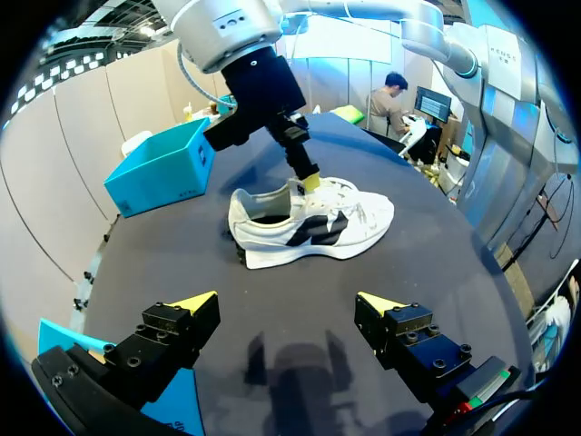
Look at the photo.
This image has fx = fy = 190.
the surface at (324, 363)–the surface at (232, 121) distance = 29.9 centimeters
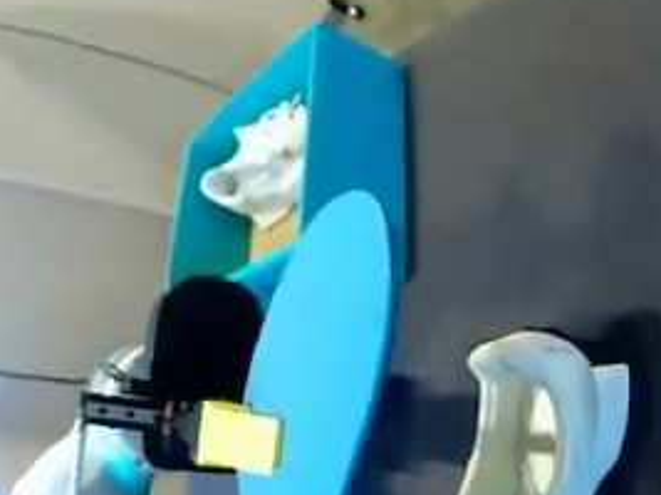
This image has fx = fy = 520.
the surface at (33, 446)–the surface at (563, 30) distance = 199.8 centimeters
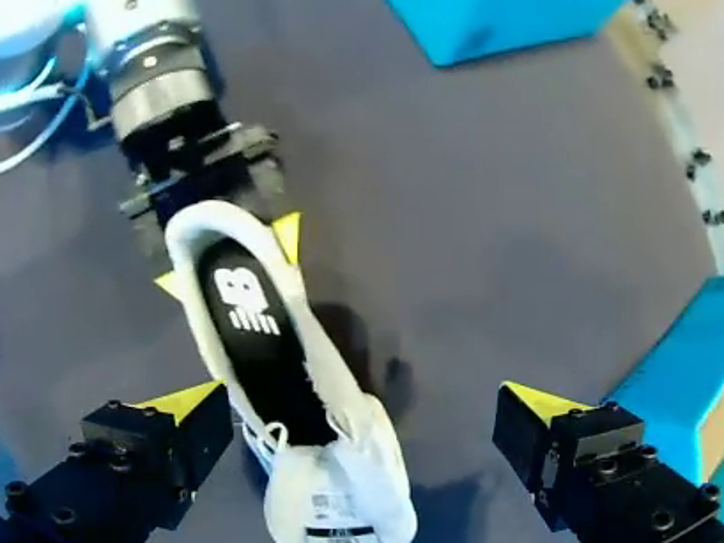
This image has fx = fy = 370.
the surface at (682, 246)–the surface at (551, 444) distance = 50.4 centimeters
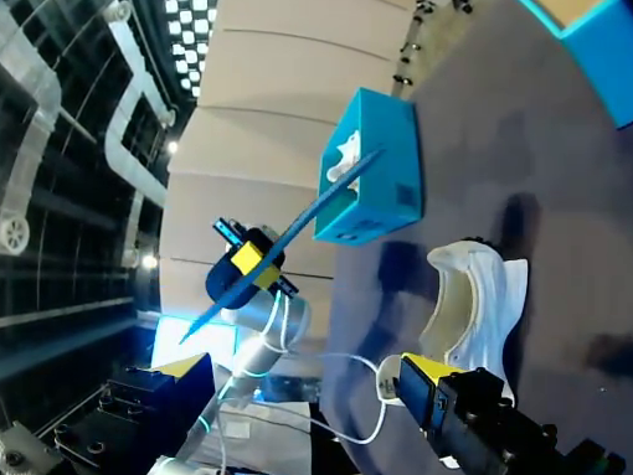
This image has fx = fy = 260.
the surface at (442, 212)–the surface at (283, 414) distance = 103.1 centimeters
